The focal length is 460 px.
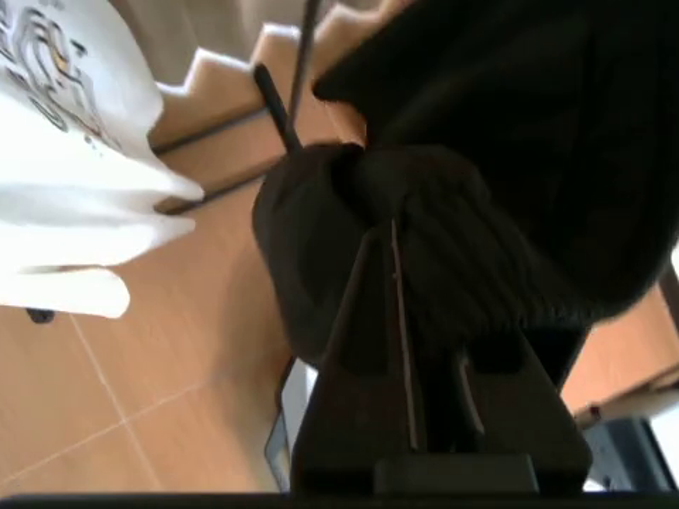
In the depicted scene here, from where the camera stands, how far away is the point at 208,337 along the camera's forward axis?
123.9 centimetres

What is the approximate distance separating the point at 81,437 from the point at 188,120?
0.834m

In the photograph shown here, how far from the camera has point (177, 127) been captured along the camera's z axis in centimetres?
123.6

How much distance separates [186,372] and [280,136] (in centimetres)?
66.9

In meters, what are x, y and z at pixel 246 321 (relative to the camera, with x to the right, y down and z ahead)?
(-0.238, 0.180, 1.254)

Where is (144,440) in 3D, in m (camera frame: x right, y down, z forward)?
(-0.482, 0.468, 1.201)

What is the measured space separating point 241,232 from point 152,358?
0.390 metres

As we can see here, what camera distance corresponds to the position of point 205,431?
1221mm

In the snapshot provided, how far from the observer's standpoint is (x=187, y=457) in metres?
1.210

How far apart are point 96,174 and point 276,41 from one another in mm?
872

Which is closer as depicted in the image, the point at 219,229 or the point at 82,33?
the point at 82,33

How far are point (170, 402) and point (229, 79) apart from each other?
0.856m

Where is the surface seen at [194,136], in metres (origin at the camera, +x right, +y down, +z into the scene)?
(-0.369, -0.305, 1.237)

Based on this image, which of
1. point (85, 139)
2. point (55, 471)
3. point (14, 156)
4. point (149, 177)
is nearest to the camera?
point (14, 156)

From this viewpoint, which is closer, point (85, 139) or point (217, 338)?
point (85, 139)

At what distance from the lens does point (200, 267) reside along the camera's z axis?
1.246 metres

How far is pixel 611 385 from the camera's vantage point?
4.578ft

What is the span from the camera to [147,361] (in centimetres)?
121.5

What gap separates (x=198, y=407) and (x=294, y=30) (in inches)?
41.11

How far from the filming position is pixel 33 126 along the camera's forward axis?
1.477 ft

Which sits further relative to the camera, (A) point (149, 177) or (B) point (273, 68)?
(B) point (273, 68)

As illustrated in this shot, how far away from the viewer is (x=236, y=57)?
1.238 metres

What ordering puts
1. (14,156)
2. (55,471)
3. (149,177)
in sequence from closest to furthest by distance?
1. (14,156)
2. (149,177)
3. (55,471)
